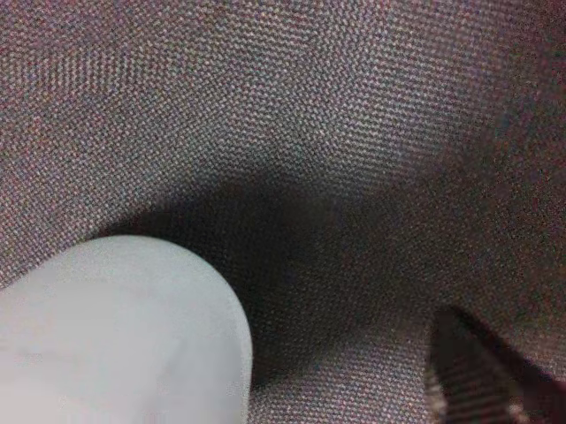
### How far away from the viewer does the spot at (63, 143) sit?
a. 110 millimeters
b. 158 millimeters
b

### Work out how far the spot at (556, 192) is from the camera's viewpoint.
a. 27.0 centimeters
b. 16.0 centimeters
b

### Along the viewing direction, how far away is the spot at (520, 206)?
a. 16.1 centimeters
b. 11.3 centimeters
a

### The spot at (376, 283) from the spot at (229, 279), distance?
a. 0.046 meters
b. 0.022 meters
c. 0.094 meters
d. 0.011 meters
a

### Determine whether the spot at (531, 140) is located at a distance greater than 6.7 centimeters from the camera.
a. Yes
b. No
a

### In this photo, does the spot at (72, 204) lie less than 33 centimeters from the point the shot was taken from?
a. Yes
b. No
a

